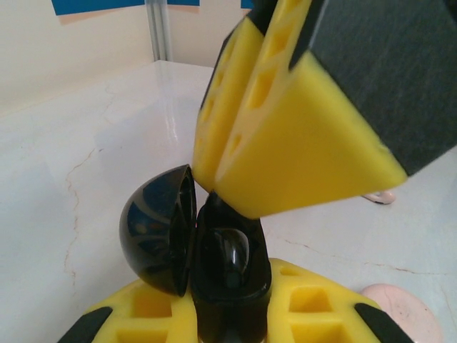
From this photo, how wide is the lid near <159, 214>?
[1] 40 mm
[2] 20 mm
=> [2] 20 mm
The length of the lid near <159, 214> is what?
[1] 13 mm
[2] 20 mm
[3] 31 mm
[4] 9 mm
=> [3] 31 mm
